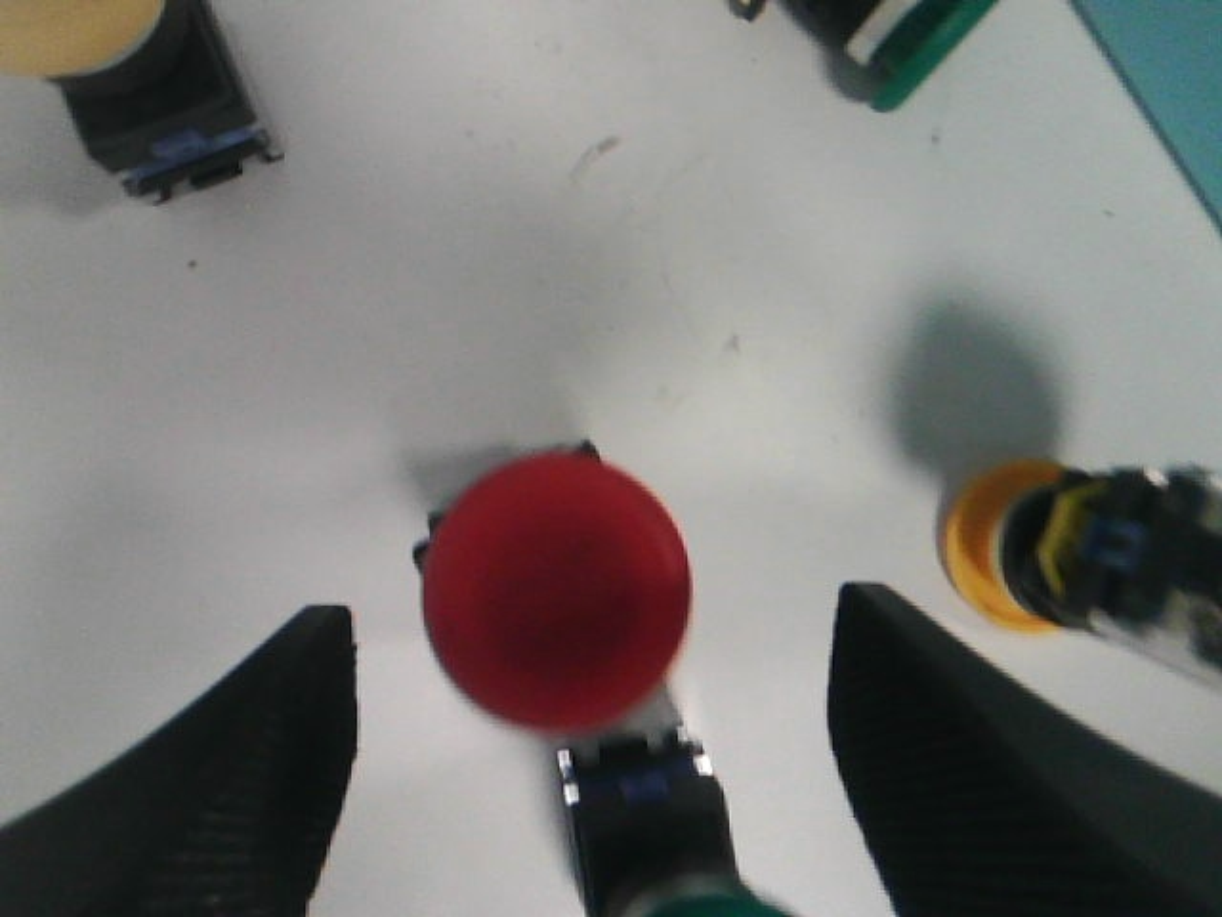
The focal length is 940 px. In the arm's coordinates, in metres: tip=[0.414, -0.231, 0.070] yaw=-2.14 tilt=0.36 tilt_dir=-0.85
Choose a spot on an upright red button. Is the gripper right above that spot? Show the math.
Upright red button: pixel (554, 589)
Spot straight below the gripper: (589, 646)
Gap right in the picture ≈ -0.005 m
Gap up in the picture ≈ 0.008 m
Picture right, in the arm's axes = (cos(yaw), sin(yaw)) = (cos(-2.14), sin(-2.14)) = (-0.539, -0.842)
Picture up, in the arm's axes = (-sin(yaw), cos(yaw)) = (0.842, -0.539)
Move = gap right · picture right + gap up · picture up = -0.005 · (-0.539, -0.842) + 0.008 · (0.842, -0.539) = (0.009, 0.000) m
Target = tip + move = (0.414, -0.231) + (0.009, 0.000) = (0.423, -0.231) m
Length of the move = √(0.009² + 0.000²) = 0.009 m
Lined up (within 0.02 m)? 0.009 < 0.02, so yes
